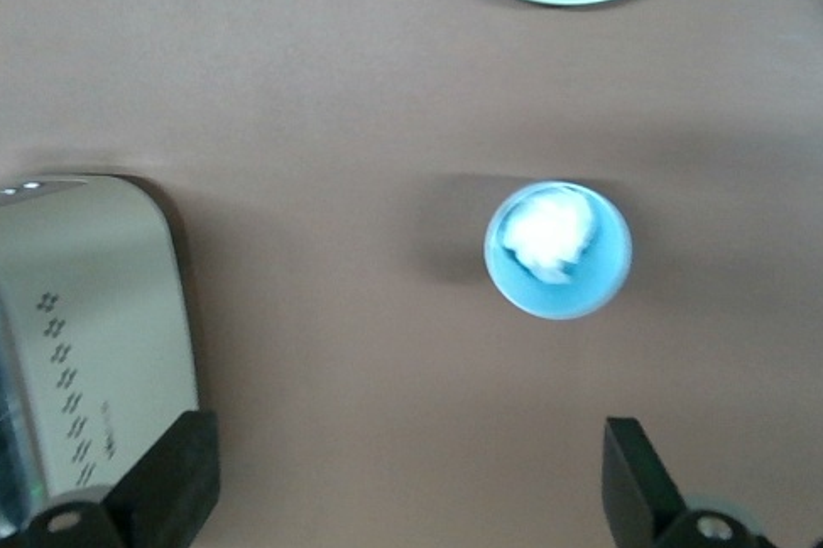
Question: Which side should I shove the white tissue from, right or left, so it slides out of the frame across the closer side edge?
Answer: left

Question: Is the claim 'the white tissue is not on the left side of the photo' correct?
Answer: yes

